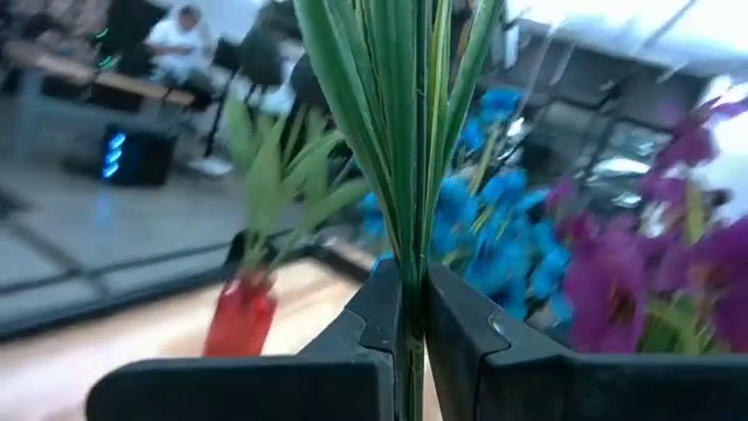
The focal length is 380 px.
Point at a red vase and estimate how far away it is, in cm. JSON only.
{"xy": [248, 302], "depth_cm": 33.6}
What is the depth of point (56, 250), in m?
2.018
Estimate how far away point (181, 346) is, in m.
0.415
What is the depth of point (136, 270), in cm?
212.4
